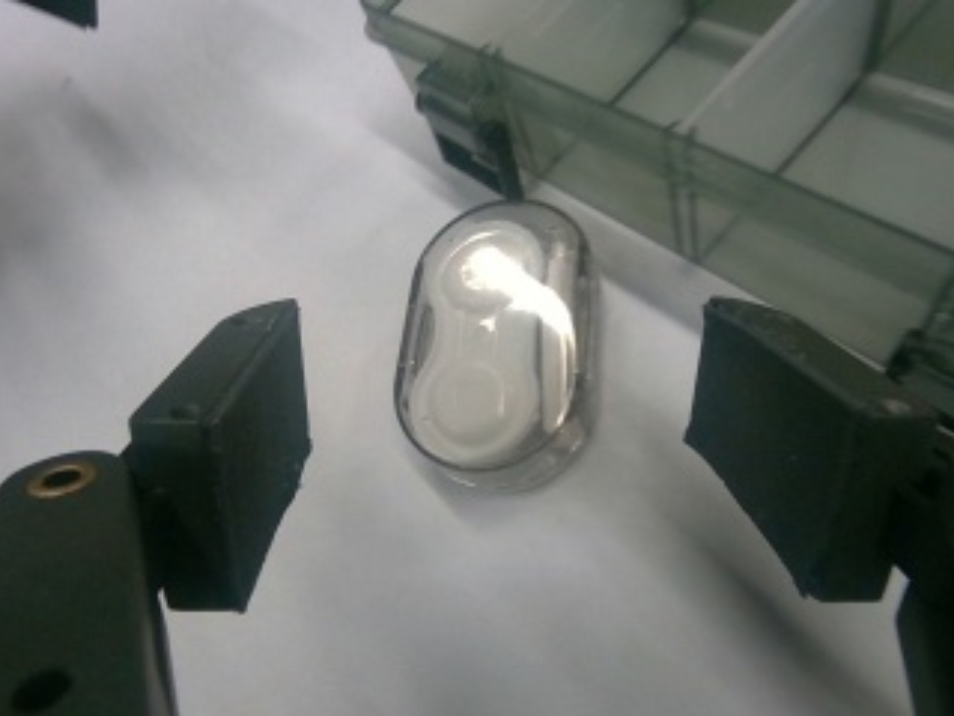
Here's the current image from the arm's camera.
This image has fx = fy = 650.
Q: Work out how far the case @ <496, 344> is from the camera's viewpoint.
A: 13.2 cm
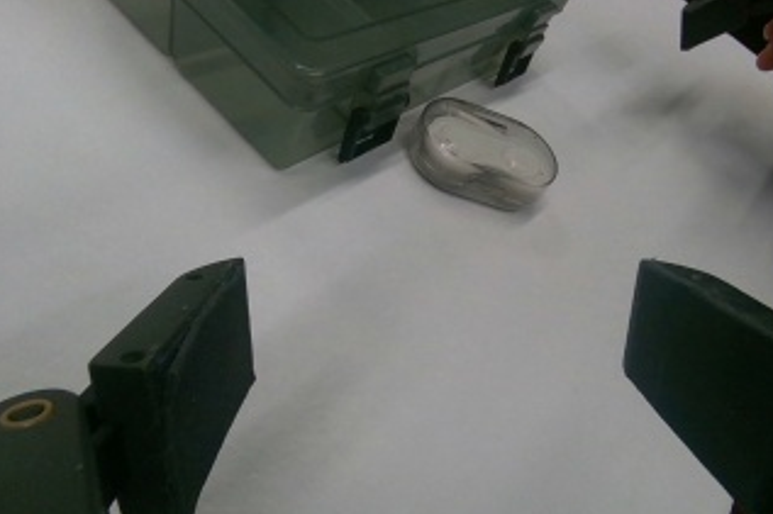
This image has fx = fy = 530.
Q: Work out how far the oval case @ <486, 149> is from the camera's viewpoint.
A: 21.9 cm
